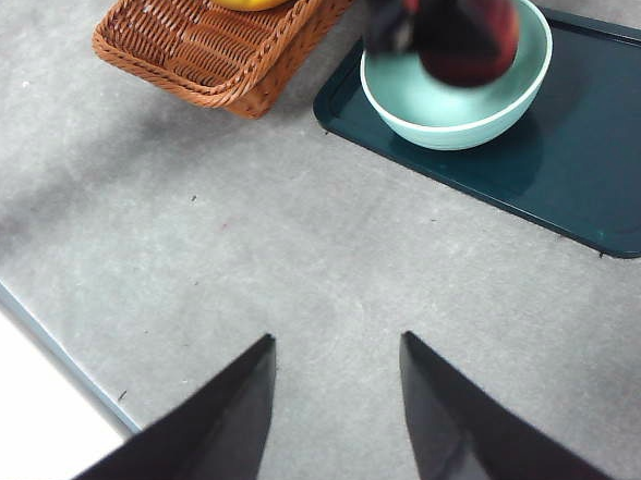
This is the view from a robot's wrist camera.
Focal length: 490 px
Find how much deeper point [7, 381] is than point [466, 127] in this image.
10.1 cm
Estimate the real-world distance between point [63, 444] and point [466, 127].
34.3 cm
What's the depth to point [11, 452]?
36.1 cm
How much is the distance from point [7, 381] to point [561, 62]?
48.0 cm
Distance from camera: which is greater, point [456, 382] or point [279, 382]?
Point [279, 382]
